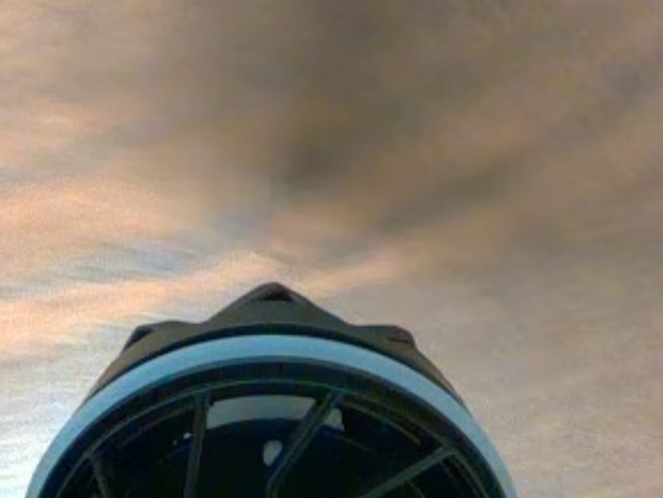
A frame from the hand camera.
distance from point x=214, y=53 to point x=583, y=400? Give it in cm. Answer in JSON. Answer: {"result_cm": 13.4}
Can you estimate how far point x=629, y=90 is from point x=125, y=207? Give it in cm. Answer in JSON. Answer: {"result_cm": 13.6}
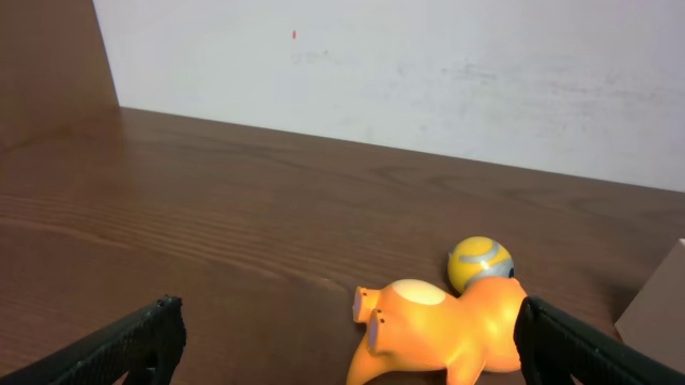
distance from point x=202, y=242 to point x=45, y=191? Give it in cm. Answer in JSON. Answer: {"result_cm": 22.3}
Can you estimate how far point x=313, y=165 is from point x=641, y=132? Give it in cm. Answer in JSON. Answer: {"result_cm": 50.9}
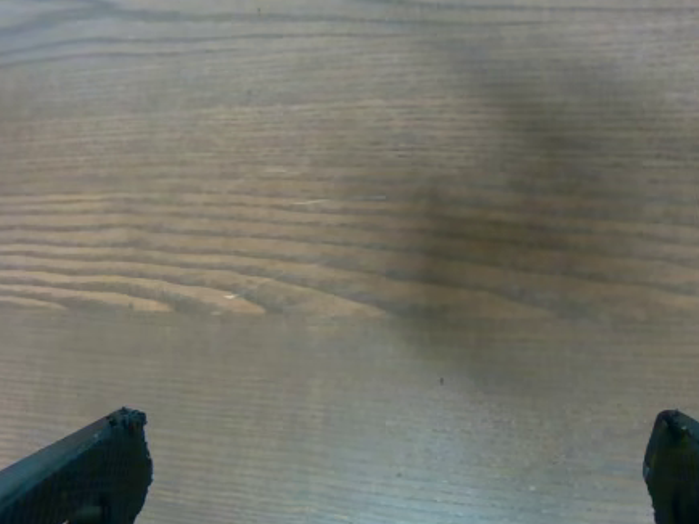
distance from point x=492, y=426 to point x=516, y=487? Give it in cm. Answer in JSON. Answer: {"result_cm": 3.0}
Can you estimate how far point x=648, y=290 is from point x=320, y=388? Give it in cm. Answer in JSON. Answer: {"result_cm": 17.9}
